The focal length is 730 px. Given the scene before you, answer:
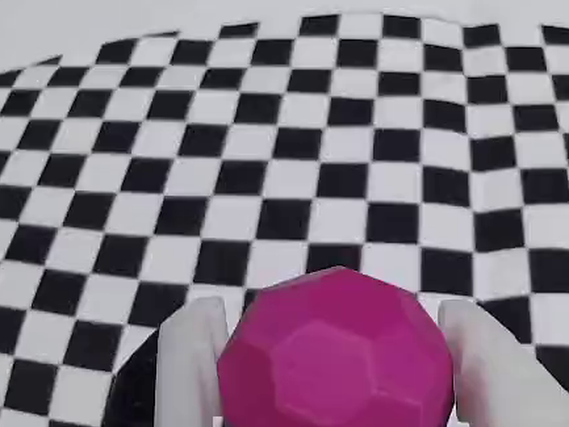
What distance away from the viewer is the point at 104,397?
0.738 feet

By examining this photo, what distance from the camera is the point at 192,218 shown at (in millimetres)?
273

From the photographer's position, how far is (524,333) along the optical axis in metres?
0.228

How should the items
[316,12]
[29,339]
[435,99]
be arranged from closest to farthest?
[29,339] → [435,99] → [316,12]

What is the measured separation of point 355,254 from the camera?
0.840 ft

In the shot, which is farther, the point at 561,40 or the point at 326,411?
the point at 561,40

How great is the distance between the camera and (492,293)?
24.2 cm

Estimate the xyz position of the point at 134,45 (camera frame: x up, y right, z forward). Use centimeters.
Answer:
(8.3, -7.7, 34.6)

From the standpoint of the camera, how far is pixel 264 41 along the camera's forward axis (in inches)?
13.36

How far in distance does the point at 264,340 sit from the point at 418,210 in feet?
0.564

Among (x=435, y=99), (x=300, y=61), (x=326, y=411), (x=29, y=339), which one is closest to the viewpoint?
(x=326, y=411)

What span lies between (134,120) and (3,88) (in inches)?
3.38

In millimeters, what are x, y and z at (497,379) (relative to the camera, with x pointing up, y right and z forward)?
(-22, 27, 89)

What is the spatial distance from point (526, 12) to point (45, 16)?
0.264 metres

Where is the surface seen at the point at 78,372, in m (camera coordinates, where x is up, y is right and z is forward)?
(-0.054, -0.072, 0.231)

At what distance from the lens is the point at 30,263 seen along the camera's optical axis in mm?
263

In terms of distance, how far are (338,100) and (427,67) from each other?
4.7cm

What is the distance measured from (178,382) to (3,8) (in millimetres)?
362

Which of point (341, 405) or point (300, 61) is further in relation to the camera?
point (300, 61)

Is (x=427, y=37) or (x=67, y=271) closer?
(x=67, y=271)

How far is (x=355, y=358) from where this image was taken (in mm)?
98

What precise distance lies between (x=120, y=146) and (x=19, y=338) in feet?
0.324

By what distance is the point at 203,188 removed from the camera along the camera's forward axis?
0.282 metres
